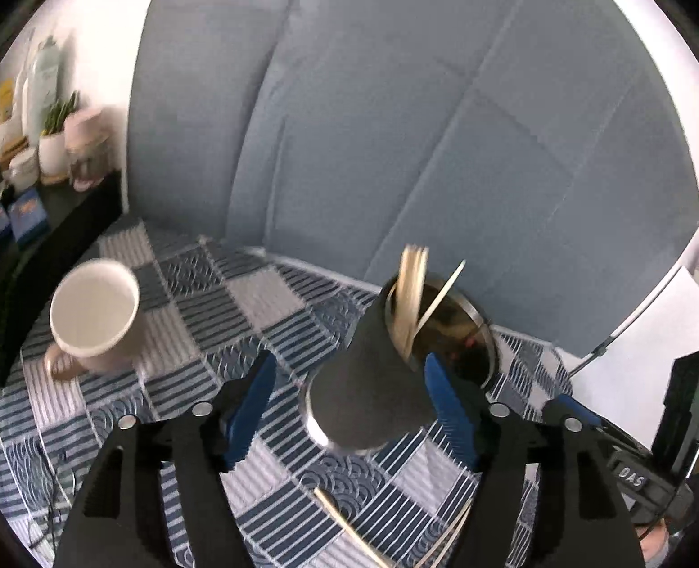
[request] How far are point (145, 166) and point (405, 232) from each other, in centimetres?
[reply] 36.8 centimetres
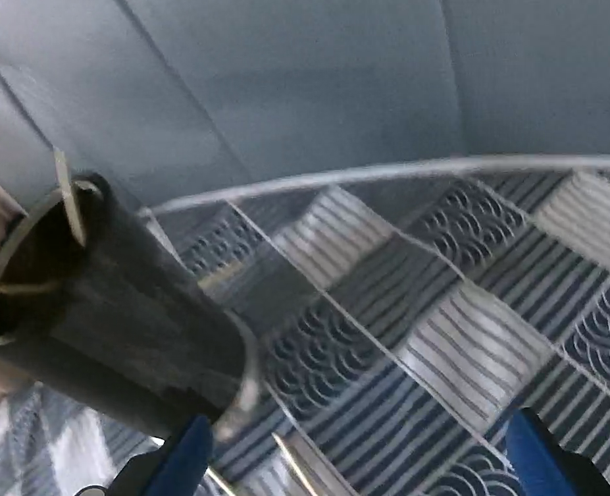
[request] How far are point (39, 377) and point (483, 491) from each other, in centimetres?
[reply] 23.7 centimetres
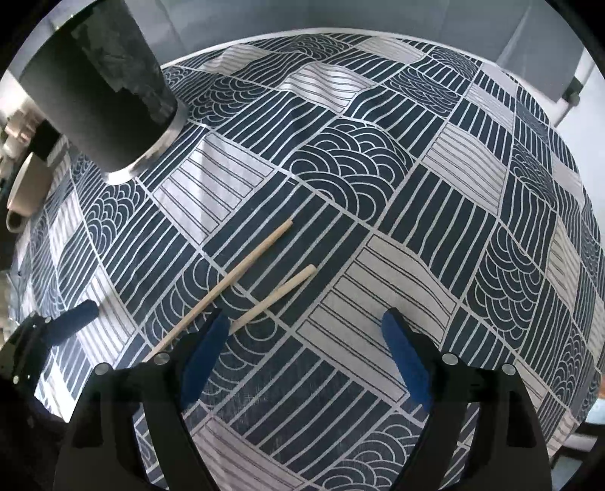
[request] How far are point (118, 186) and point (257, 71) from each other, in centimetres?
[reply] 18.6 centimetres
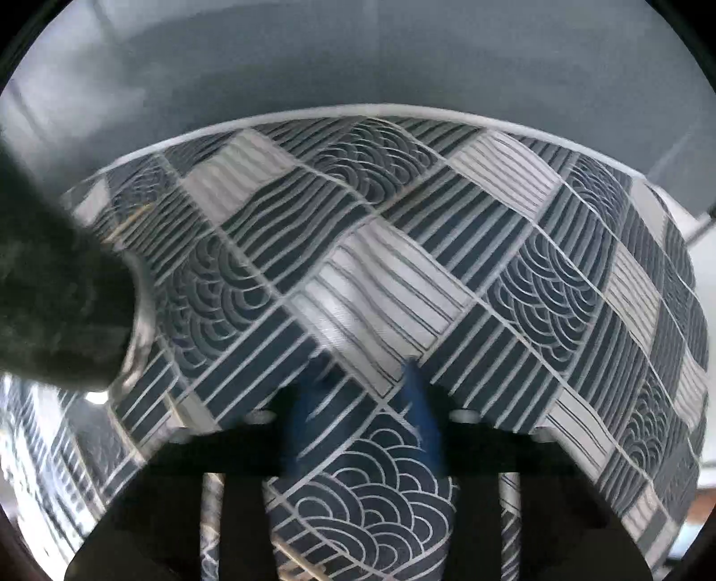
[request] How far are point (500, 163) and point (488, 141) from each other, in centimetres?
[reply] 2.4 centimetres
